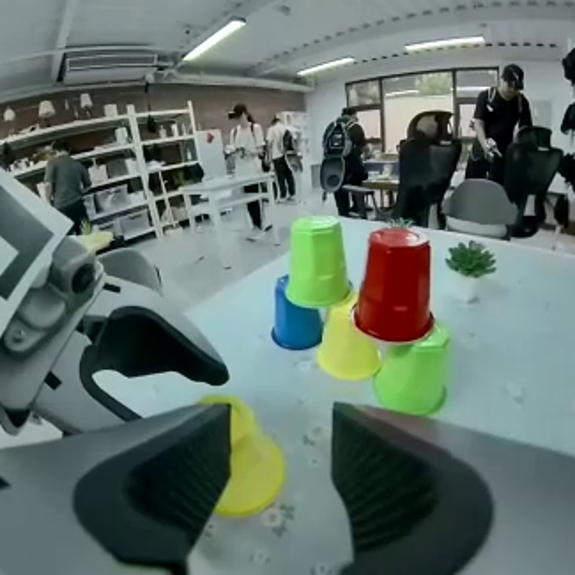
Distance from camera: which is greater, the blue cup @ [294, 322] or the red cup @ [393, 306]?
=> The blue cup
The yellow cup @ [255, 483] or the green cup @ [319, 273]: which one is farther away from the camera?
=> The green cup
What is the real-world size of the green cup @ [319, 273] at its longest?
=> 0.086 metres
